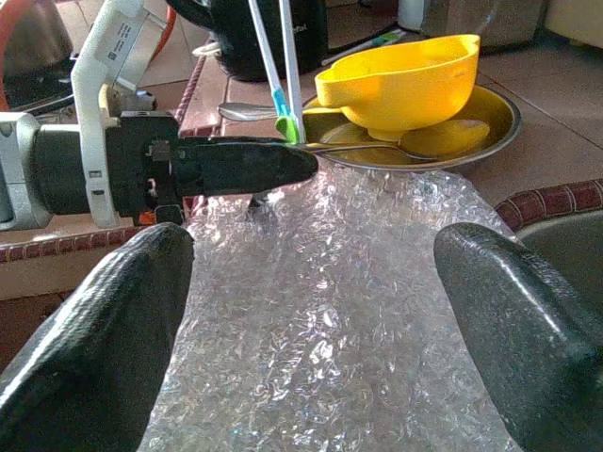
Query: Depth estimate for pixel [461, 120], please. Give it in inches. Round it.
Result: That's 11 in.
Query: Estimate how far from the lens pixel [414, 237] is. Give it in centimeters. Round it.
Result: Its depth is about 17 cm.
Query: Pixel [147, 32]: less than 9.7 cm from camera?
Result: No
